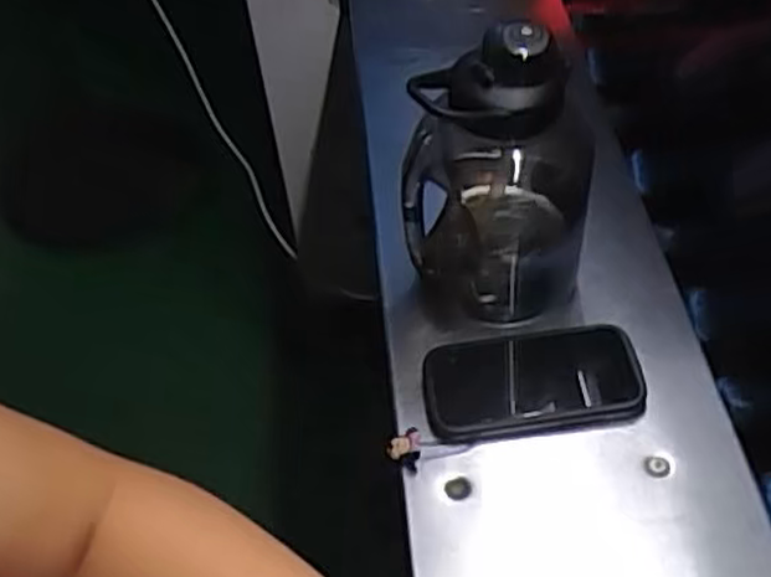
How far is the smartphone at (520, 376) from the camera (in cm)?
65.2
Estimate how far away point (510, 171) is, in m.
0.60
